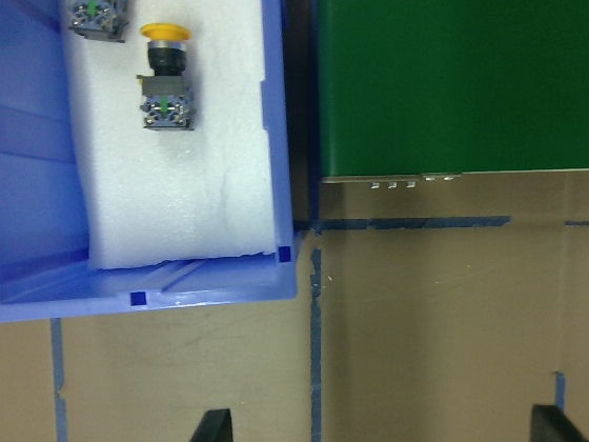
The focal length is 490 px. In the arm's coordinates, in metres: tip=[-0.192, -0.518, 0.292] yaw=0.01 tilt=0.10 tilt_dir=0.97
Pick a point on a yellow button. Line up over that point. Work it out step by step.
Yellow button: at (158, 31)
Where the gripper would land: (336, 294)
Error right in the image ≈ -0.140 m
Error up in the image ≈ 0.221 m
Image right, in the arm's axes = (cos(yaw), sin(yaw)) = (cos(0.01), sin(0.01)) = (1.000, 0.010)
Image up, in the arm's axes = (-sin(yaw), cos(yaw)) = (-0.010, 1.000)
Move = error right * image right + error up * image up = -0.140 * (1.000, 0.010) + 0.221 * (-0.010, 1.000) = (-0.142, 0.220) m
New position = tip + move = (-0.192, -0.518) + (-0.142, 0.220) = (-0.334, -0.298) m
Length of the move = sqrt((-0.142)^2 + 0.220^2) = 0.262 m
Lined up before the move (within 0.02 m)? 0.262 >= 0.02, so no
